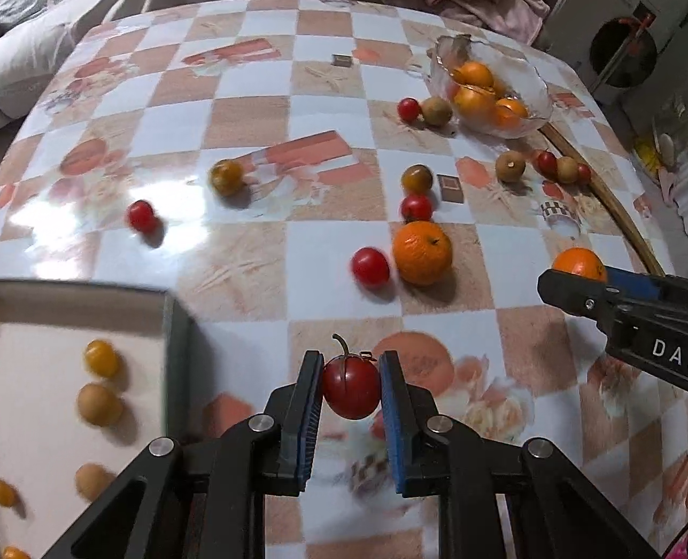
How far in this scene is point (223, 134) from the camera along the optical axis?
223 millimetres

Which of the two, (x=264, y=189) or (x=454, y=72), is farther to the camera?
(x=454, y=72)

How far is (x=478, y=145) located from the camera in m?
0.258

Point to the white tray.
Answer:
[44,445]

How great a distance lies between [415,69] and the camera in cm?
29.1

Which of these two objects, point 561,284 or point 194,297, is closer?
point 561,284

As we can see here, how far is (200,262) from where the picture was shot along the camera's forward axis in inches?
7.32

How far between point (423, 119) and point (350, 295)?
6.94 inches

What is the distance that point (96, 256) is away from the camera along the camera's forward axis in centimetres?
17.6

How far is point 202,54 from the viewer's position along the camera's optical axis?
26.3 cm

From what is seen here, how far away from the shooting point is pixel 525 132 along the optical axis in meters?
0.246

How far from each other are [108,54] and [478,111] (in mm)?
429

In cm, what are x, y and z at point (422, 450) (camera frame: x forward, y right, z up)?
(6.9, 1.8, -4.1)

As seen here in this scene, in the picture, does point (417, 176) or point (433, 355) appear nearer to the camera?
point (433, 355)

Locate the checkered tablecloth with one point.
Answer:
[253, 279]

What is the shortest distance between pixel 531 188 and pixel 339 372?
24.4 cm

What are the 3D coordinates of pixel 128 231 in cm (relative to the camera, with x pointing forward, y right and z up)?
(18.6, -14.5, 3.2)

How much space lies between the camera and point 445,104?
0.783 feet

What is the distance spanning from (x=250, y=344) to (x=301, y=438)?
0.360 ft

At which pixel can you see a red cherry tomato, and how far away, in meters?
(351,387), 0.107 meters
